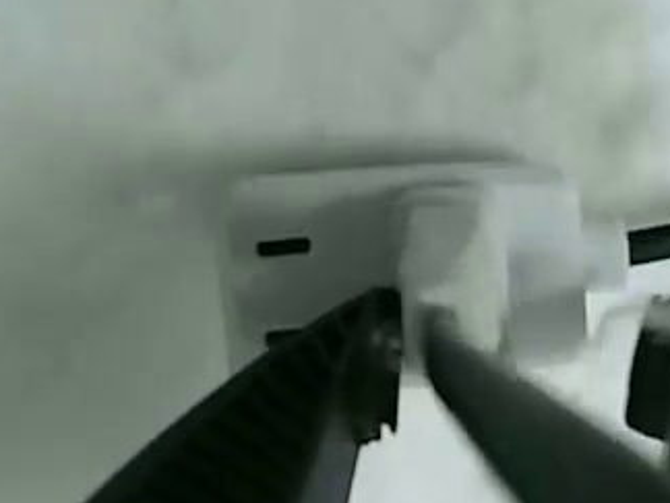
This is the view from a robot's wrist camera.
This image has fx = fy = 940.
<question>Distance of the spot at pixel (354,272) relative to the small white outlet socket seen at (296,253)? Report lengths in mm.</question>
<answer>9 mm</answer>
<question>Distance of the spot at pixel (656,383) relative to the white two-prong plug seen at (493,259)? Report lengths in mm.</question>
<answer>25 mm</answer>
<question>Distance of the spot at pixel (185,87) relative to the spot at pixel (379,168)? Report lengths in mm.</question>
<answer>31 mm</answer>
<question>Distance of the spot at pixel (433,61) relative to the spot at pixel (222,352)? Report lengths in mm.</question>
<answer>54 mm</answer>
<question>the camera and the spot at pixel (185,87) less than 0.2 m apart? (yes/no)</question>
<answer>yes</answer>
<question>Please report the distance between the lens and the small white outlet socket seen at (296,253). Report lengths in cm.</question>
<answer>13.2 cm</answer>
